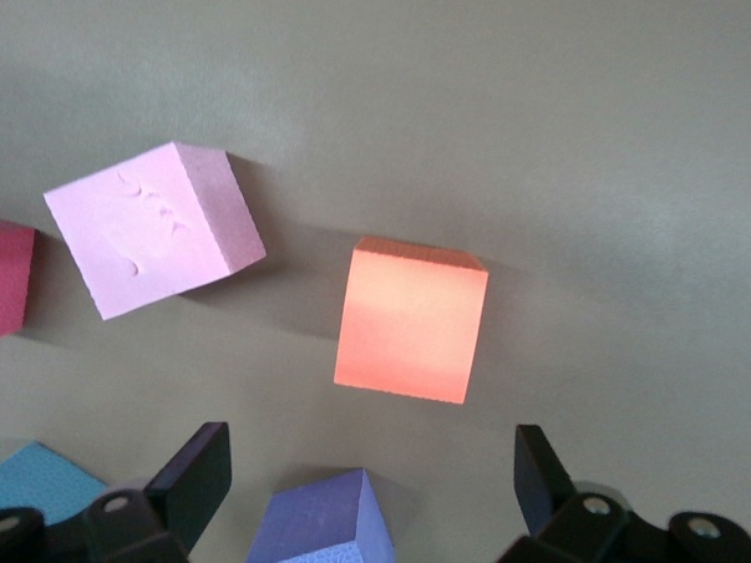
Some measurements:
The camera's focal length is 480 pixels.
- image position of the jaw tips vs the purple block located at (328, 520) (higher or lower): Higher
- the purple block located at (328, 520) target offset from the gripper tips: Left 2.9 centimeters / down 7.8 centimeters / forward 8.3 centimeters
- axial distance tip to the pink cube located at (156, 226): 4.8 centimeters
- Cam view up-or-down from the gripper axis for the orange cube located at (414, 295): Up
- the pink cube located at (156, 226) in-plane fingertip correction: Left 9.5 centimeters / up 7.7 centimeters
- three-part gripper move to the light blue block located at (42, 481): Left 19.3 centimeters / down 6.7 centimeters / forward 10.1 centimeters
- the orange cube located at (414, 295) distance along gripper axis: 5.0 centimeters
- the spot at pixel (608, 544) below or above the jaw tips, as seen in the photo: Below
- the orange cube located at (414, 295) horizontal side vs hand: Right
